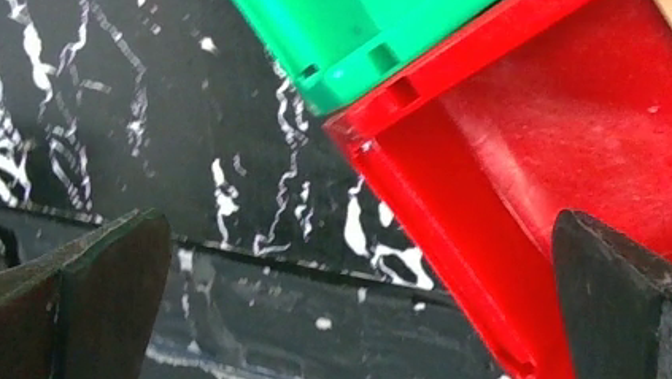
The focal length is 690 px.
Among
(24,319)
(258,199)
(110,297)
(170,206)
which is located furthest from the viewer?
(170,206)

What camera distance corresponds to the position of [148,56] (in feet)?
0.986

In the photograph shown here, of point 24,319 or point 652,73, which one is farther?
point 652,73

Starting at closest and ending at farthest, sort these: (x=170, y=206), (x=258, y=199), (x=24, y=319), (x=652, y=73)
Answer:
(x=24, y=319) < (x=652, y=73) < (x=258, y=199) < (x=170, y=206)

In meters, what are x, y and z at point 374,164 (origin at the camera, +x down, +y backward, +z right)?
(-0.008, -0.222, 0.013)

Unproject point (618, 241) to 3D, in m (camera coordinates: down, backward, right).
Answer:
(0.009, -0.117, 0.049)

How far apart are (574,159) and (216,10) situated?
150 millimetres

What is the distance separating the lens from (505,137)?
244 mm

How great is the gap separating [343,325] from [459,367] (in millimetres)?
56

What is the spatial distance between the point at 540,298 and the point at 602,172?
0.050m

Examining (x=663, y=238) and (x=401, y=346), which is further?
(x=401, y=346)

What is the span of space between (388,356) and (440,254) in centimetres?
10.4

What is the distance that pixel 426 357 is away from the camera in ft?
1.010

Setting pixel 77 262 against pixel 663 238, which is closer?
pixel 77 262

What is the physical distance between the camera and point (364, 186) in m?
0.281

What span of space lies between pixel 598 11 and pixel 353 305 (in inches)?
6.56

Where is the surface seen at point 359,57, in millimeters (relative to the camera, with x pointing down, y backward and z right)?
(-33, -173, 6)

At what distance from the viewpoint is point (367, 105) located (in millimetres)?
174

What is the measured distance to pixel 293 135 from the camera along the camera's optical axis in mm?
286

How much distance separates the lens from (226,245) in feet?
1.077

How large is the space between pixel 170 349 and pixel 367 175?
20.4cm

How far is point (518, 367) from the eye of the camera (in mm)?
231

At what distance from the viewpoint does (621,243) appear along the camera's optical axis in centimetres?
11.6
